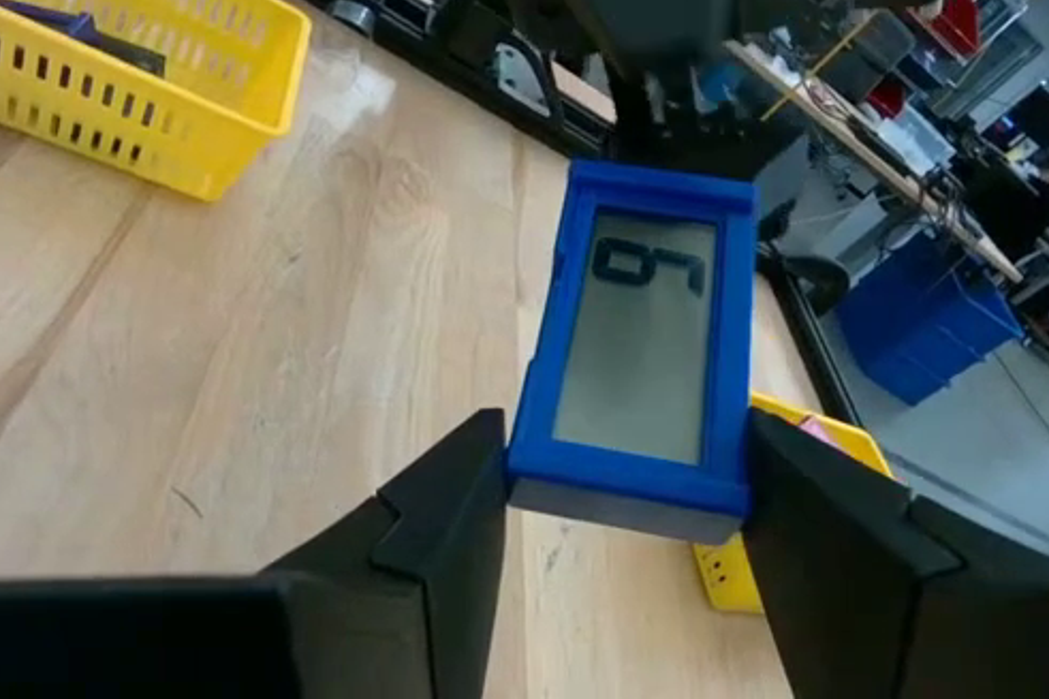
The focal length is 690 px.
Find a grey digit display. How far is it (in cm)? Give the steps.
Location: (629, 409)
Endpoints: (573, 330), (709, 345)
Size in the image = √((709 - 573)² + (345 - 330)²) = 137 px
Actual size ≈ 2.1 cm
Distance from the camera = focal length × actual size / size in the image = 690 × 2.1 / 137 = 10.6 cm
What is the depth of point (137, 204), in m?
0.283
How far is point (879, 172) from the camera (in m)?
2.339
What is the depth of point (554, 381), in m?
0.101
